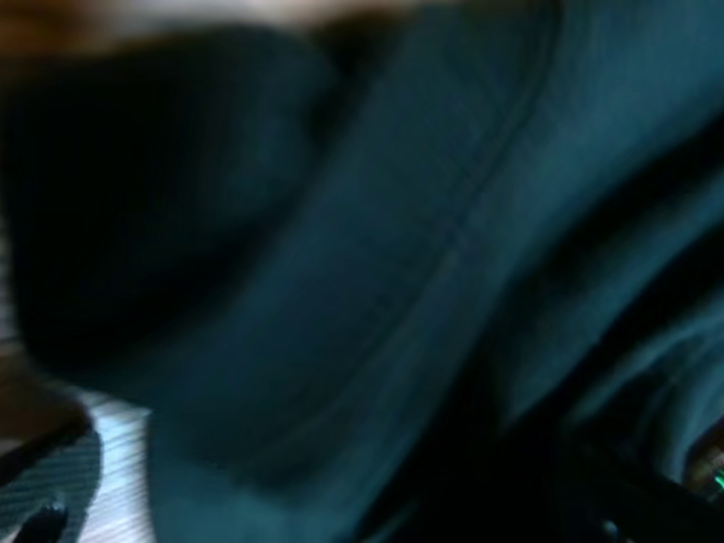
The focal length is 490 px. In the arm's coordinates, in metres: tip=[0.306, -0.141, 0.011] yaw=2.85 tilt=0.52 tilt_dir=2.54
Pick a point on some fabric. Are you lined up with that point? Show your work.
Fabric: at (439, 270)
Spot straight below the gripper: (289, 395)
Gap right in the picture ≈ 0.035 m
Gap up in the picture ≈ 0.023 m
Picture right, in the arm's axes = (cos(yaw), sin(yaw)) = (cos(2.85), sin(2.85)) = (-0.958, 0.287)
Picture up, in the arm's axes = (-sin(yaw), cos(yaw)) = (-0.287, -0.958)
Move = gap right × picture right + gap up × picture up = 0.035 × (-0.958, 0.287) + 0.023 × (-0.287, -0.958) = (-0.040, -0.012) m
New position = tip + move = (0.306, -0.141) + (-0.040, -0.012) = (0.266, -0.153) m
Distance to move = √((-0.040)² + (-0.012)²) = 0.042 m
Lined up (within 0.02 m)? 0.042 ≥ 0.02, so no
